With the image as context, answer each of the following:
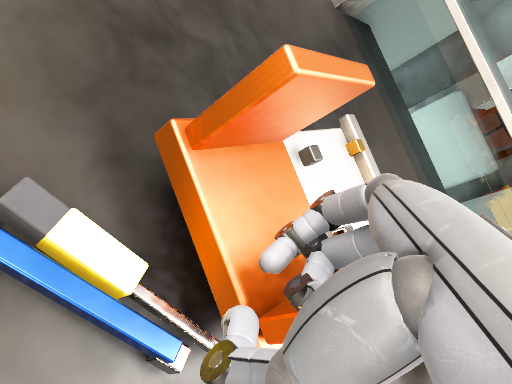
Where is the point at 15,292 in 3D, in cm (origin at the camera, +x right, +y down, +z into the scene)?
(-12.3, 5.1, 18.2)

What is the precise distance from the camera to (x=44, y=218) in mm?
185

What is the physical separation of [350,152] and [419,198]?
31.9 cm

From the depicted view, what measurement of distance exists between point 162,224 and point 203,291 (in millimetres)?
57

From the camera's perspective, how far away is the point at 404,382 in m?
0.40

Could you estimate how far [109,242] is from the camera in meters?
0.20

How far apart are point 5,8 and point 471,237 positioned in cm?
29.1

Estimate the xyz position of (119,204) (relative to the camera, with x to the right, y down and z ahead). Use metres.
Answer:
(-0.092, 0.008, 0.239)

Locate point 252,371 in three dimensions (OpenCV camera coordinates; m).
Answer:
(-0.001, 0.050, 0.099)

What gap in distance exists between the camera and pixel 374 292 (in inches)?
2.94

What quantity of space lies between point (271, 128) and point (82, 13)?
17.4cm

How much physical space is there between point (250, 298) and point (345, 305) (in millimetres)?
147

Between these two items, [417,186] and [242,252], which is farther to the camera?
[242,252]

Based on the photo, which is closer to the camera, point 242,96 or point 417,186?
point 417,186

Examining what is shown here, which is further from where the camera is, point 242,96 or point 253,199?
point 253,199

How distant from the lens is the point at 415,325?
2.83 inches

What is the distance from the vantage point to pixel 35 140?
21.6 cm

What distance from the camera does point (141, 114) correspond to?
10.95 inches

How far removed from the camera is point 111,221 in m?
0.23

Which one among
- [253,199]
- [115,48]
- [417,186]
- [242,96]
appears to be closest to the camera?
[417,186]

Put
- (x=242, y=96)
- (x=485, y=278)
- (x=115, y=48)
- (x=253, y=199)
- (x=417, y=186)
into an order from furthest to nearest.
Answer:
1. (x=115, y=48)
2. (x=253, y=199)
3. (x=242, y=96)
4. (x=417, y=186)
5. (x=485, y=278)

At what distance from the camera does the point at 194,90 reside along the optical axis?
33.1 centimetres

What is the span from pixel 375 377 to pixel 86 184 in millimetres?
208
